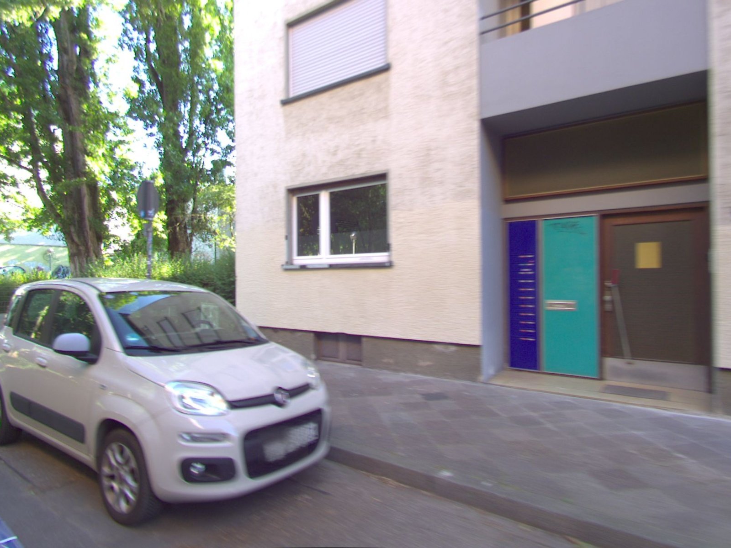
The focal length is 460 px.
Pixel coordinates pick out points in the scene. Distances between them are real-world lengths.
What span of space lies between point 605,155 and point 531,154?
881mm

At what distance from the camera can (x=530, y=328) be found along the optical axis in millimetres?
6324

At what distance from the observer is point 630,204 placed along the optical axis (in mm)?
5732

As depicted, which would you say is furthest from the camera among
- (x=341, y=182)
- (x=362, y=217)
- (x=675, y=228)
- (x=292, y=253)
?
(x=362, y=217)

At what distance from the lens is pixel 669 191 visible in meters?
5.43

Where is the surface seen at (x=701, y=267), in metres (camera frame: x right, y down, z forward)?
(3.79, -0.07, 5.46)

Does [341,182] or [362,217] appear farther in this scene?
[362,217]

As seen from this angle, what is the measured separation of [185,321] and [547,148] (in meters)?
5.01

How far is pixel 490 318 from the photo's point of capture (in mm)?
5905

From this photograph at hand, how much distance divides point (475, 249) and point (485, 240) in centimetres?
17

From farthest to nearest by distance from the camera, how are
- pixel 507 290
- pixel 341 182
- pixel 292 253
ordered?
pixel 292 253
pixel 341 182
pixel 507 290

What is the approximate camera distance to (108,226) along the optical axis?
15319 mm

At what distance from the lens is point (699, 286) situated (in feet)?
17.6

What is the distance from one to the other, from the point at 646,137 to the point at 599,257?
1.44 metres

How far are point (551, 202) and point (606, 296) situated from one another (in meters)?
1.31

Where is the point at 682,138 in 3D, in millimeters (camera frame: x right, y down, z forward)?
(3534, -1476, 5373)

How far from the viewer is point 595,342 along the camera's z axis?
5.90 metres

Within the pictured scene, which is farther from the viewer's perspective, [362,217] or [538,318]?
[362,217]

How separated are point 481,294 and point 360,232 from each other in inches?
236

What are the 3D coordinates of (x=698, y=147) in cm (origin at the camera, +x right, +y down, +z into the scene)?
(371, -138, 538)

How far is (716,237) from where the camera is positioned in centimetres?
518

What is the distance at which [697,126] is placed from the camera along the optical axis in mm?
5357
